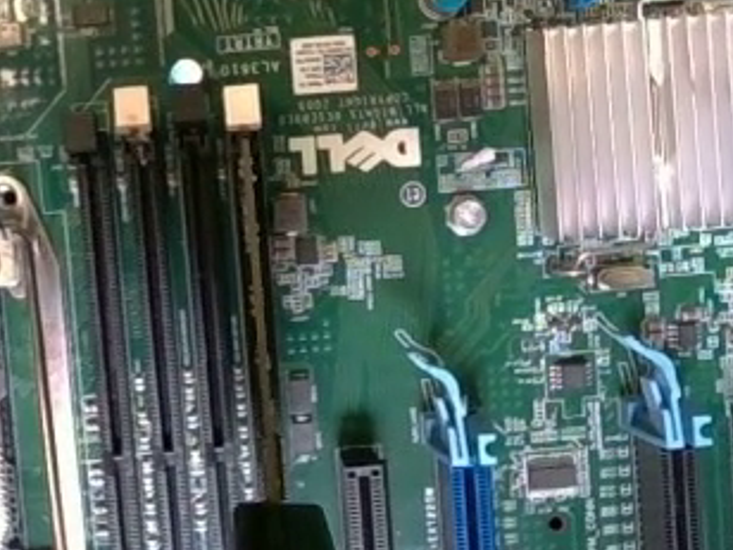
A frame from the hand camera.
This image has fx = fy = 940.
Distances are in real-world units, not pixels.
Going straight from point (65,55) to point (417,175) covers 7.6 centimetres.
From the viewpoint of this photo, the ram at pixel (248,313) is 19.1 centimetres away.
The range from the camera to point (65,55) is 18.0 centimetres.
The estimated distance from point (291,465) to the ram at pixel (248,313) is 3.4 centimetres.
